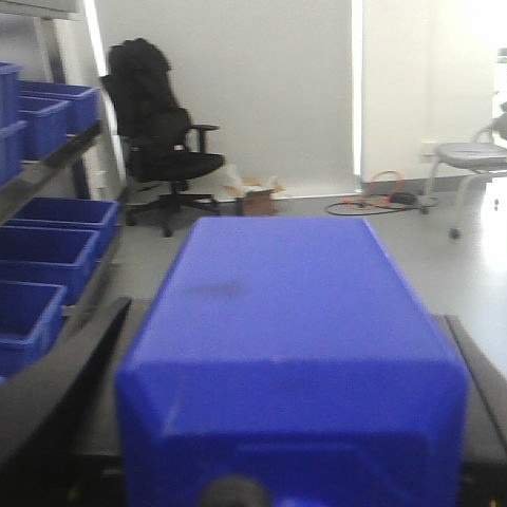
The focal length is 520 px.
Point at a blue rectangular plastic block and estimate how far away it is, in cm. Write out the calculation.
Position in the image: (287, 364)
Endpoints: (123, 361), (462, 361)
Apparent span = 462 - 123 = 339 px
True span ≈ 4.5 cm
Depth = focal length · true span / apparent span = 520 · 4.5 / 339 = 6.9 cm
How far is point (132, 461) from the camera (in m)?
0.066
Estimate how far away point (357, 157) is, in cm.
352.5
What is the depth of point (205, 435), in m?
0.061
